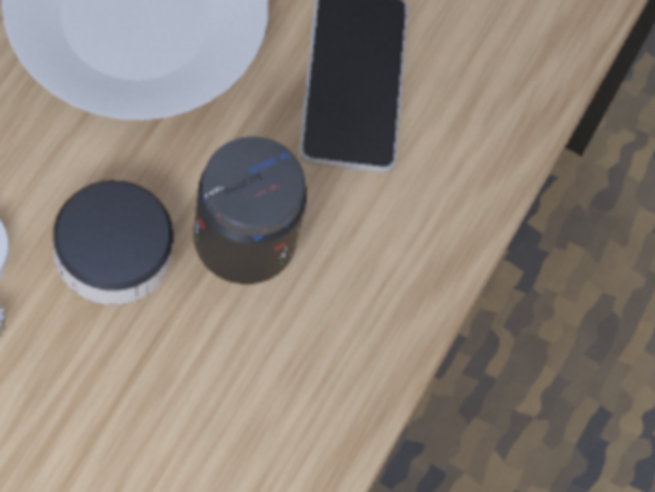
Q1. What distance is there between the phone at (x=354, y=80) and the jar at (x=248, y=209) (metres)? Digits only.
A1. 0.20

Q2. Camera-to-phone at (x=354, y=80) range (metres)? Digits only.
A2. 1.33

Q3. At what distance from the camera does the jar at (x=248, y=209) appear (metres)? Digits only.
A3. 1.18

Q4. What is the Euclidean distance between pixel (x=150, y=213) and pixel (x=378, y=23) (metres)? Digits only.
A4. 0.25

Q5. What distance separates pixel (x=152, y=282) from the camera (metres)? Digits only.
A5. 1.24

Q6. Any idea how far pixel (x=333, y=167) is from pixel (x=287, y=196) (metres)? Digits only.
A6. 0.13

